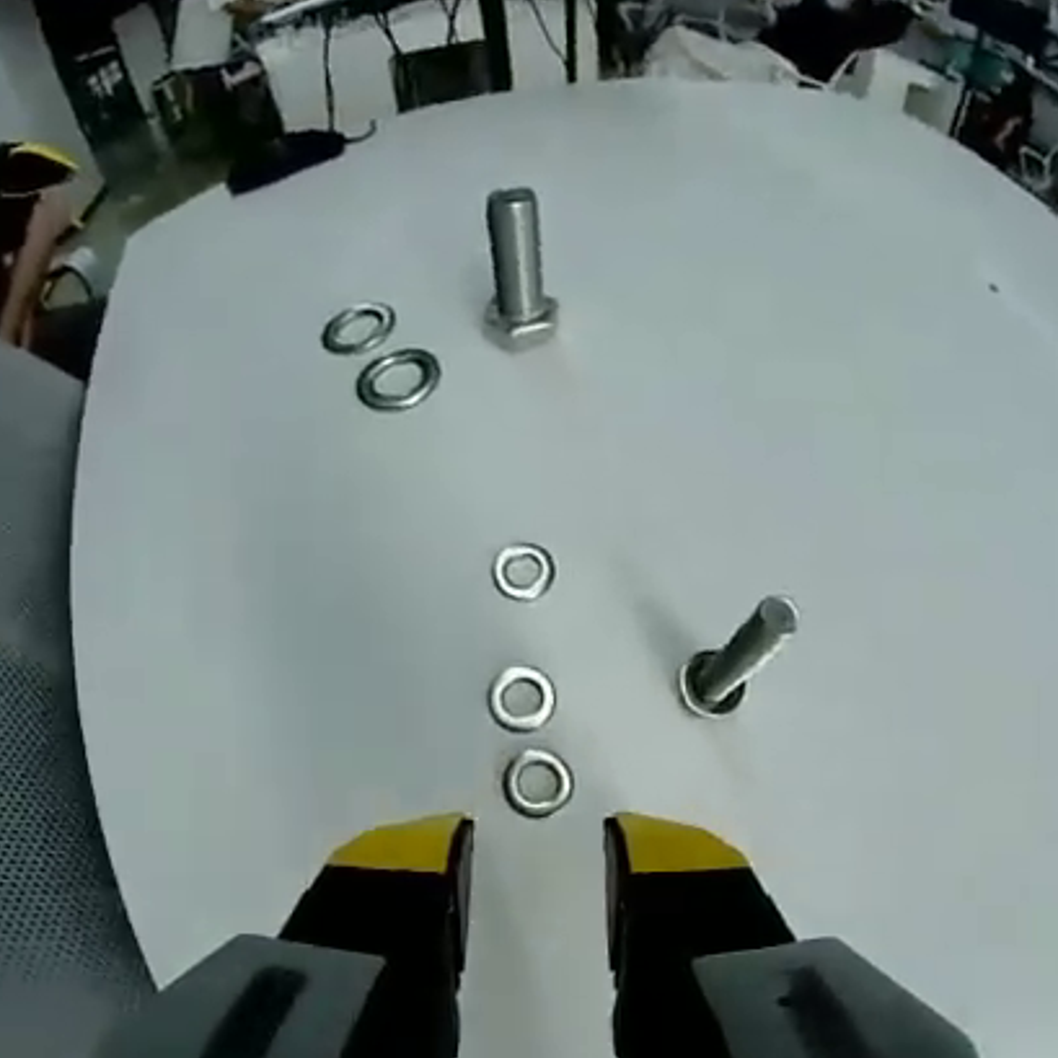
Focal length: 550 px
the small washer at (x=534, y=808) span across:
1.9 cm
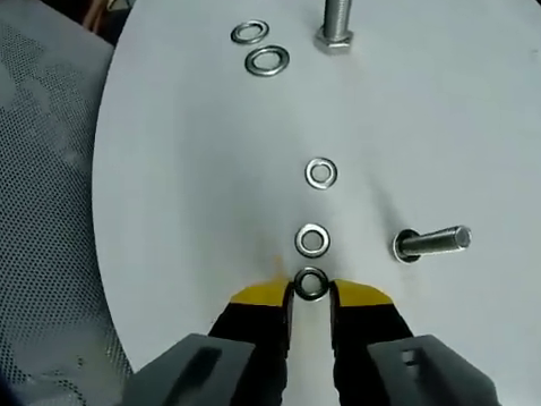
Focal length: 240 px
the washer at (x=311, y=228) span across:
1.9 cm
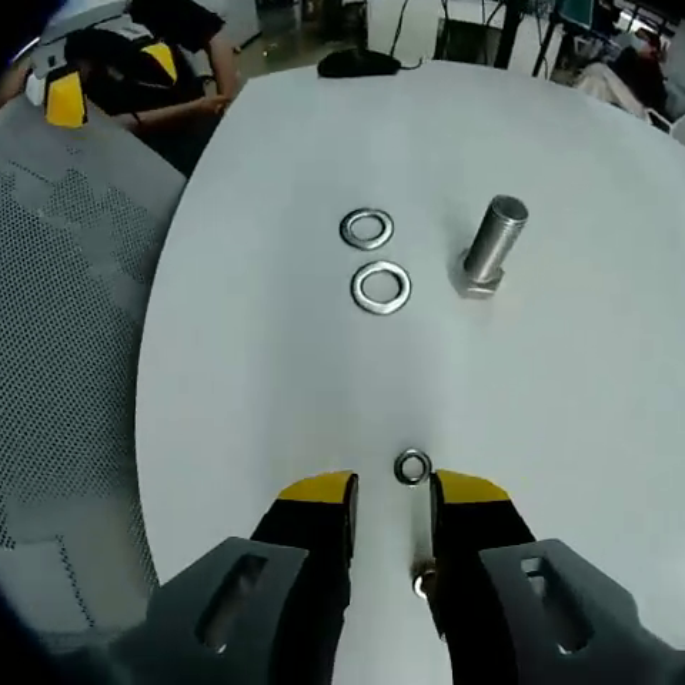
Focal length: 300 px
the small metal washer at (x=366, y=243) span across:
3.5 cm
